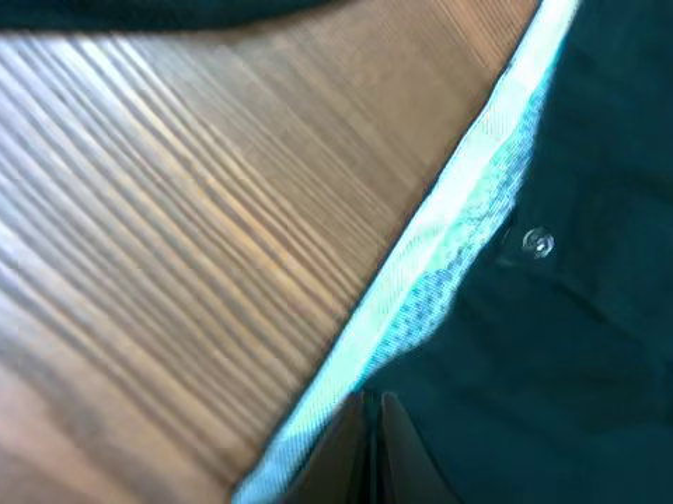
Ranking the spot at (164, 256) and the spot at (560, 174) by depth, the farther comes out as the spot at (560, 174).
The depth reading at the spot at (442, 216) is 22.8 cm.
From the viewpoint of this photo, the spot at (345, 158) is 21.8 cm away.
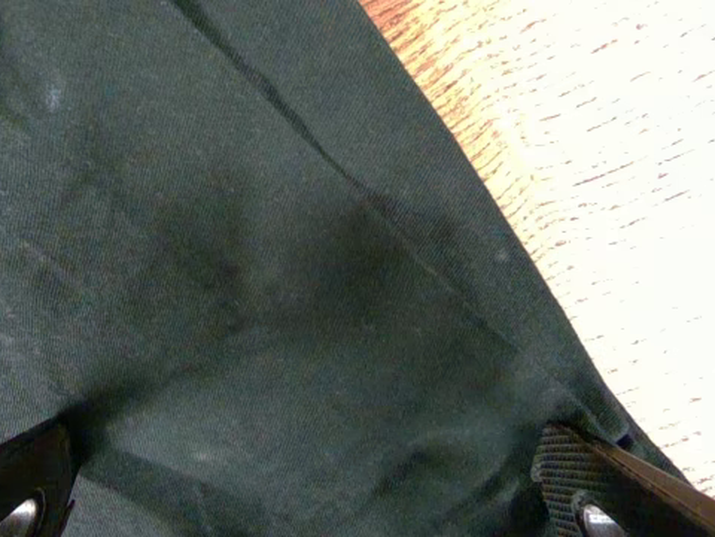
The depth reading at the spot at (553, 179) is 8.6 cm.
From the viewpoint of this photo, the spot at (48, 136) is 8.0 cm away.
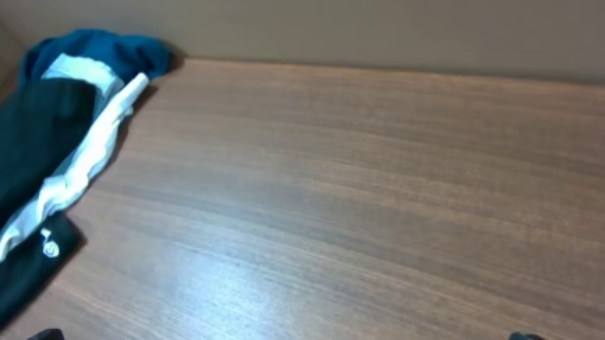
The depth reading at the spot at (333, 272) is 41.0 cm.
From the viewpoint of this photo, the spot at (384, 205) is 43.4 cm away.
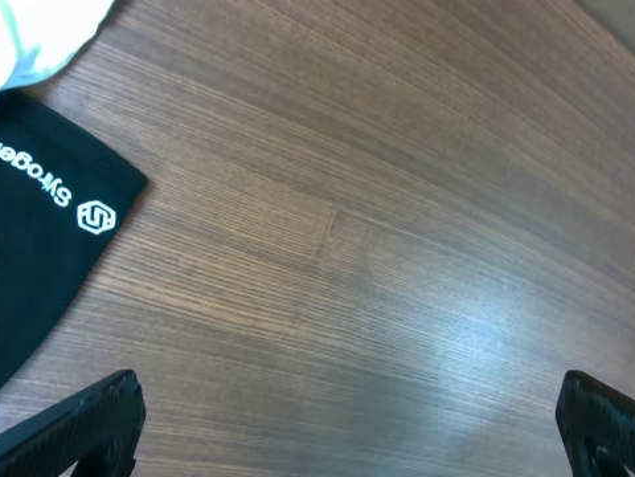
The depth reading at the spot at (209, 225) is 27.6 cm.
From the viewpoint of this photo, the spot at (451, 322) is 34.1 cm away.
